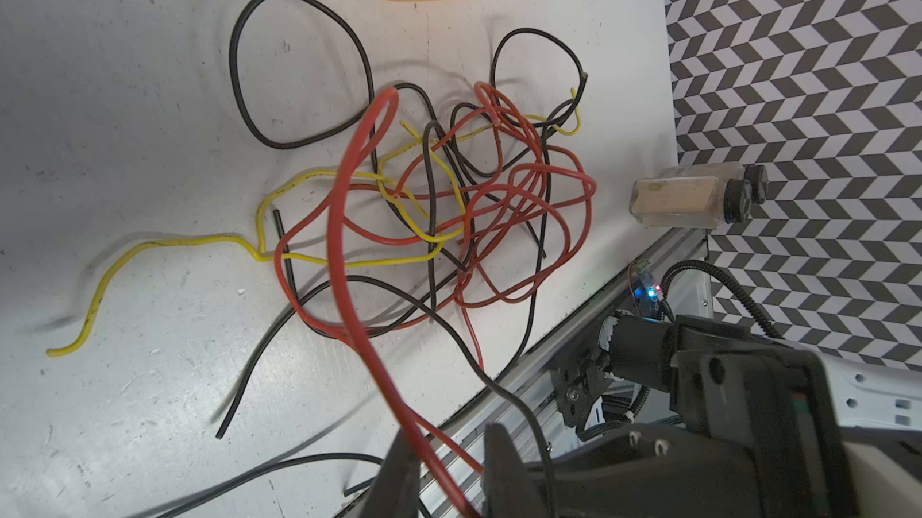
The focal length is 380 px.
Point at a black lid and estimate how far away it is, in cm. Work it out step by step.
Location: (737, 192)
Edge pixels: (737, 180), (737, 222)
Apparent size = 222 - 180 = 42 px
True size ≈ 4.0 cm
Distance = focal length * true size / apparent size = 380 * 4.0 / 42 = 36.2 cm
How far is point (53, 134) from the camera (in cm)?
15.2
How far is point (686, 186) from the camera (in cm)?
41.5
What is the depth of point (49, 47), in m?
0.15
